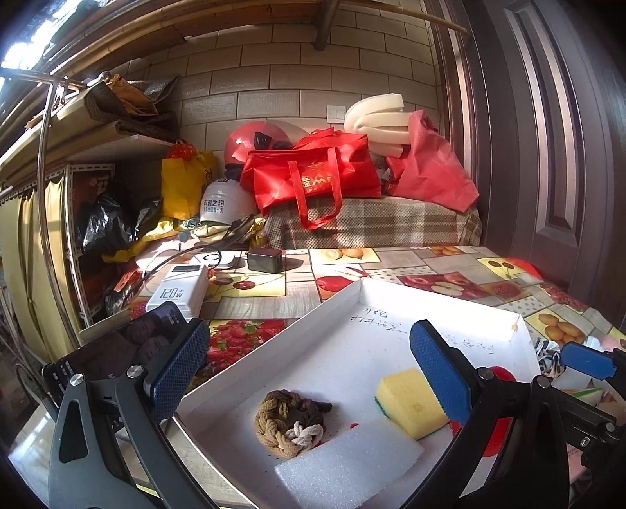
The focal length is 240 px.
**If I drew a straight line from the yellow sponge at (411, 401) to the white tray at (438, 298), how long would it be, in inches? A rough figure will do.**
7

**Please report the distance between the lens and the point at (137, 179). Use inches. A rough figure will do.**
32

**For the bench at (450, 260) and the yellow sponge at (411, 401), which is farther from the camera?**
bench

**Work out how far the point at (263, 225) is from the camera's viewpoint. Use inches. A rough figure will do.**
28

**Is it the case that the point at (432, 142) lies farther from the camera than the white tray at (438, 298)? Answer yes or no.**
yes

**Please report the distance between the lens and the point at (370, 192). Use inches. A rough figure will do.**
28

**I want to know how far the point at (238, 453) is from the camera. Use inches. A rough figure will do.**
5

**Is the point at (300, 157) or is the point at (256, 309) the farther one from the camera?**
point at (300, 157)

